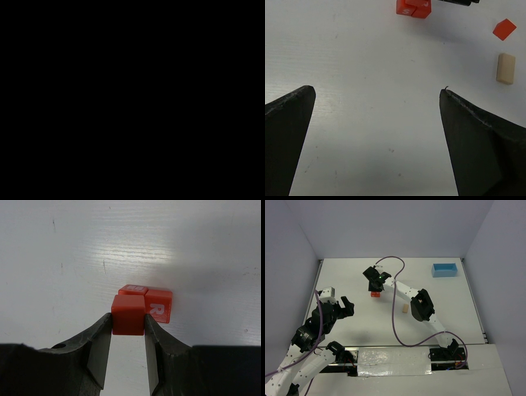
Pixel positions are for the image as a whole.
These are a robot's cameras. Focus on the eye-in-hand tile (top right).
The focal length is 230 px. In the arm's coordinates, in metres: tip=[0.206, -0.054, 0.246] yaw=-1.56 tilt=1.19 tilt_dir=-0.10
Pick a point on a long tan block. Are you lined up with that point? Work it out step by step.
Long tan block: pixel (506, 68)
Where the gripper would land if lowered vertically: (342, 118)
Error right in the picture ≈ 0.317 m
Error up in the picture ≈ 0.105 m
Picture right, in the arm's axes = (cos(yaw), sin(yaw)) = (cos(-1.56), sin(-1.56)) = (0.011, -1.000)
Picture up, in the arm's axes = (-sin(yaw), cos(yaw)) = (1.000, 0.011)
Move = error right * picture right + error up * picture up = 0.317 * (0.011, -1.000) + 0.105 * (1.000, 0.011) = (0.108, -0.316) m
New position = tip + move = (0.206, -0.054) + (0.108, -0.316) = (0.314, -0.370) m
Distance to move = sqrt(0.108^2 + (-0.316)^2) = 0.334 m
Lined up (within 0.02 m)? 0.334 >= 0.02, so no
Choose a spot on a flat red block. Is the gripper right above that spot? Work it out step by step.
Flat red block: pixel (504, 29)
Where the gripper would land if lowered vertically: (342, 118)
Error right in the picture ≈ 0.321 m
Error up in the picture ≈ 0.188 m
Picture right, in the arm's axes = (cos(yaw), sin(yaw)) = (cos(-1.56), sin(-1.56)) = (0.011, -1.000)
Picture up, in the arm's axes = (-sin(yaw), cos(yaw)) = (1.000, 0.011)
Move = error right * picture right + error up * picture up = 0.321 * (0.011, -1.000) + 0.188 * (1.000, 0.011) = (0.192, -0.319) m
New position = tip + move = (0.206, -0.054) + (0.192, -0.319) = (0.398, -0.373) m
Distance to move = sqrt(0.192^2 + (-0.319)^2) = 0.372 m
Lined up (within 0.02 m)? 0.372 >= 0.02, so no
